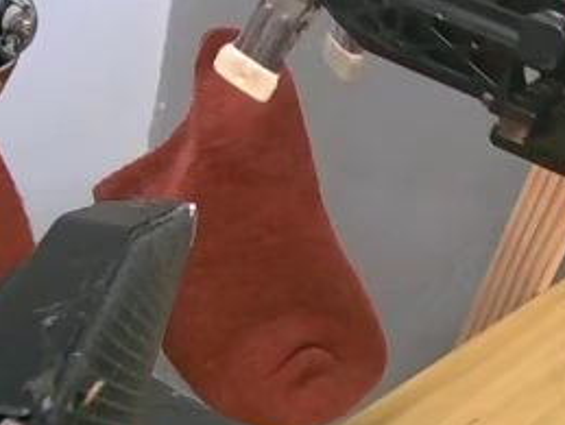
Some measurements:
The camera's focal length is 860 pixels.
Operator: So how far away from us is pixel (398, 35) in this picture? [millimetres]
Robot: 232 millimetres.
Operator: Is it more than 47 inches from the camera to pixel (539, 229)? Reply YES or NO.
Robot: NO.
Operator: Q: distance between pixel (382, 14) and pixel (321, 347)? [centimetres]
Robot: 15.6 centimetres.
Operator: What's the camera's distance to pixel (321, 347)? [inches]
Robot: 13.5 inches.
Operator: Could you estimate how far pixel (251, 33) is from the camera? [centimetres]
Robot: 24.9 centimetres.
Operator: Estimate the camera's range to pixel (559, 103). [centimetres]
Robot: 22.2 centimetres.
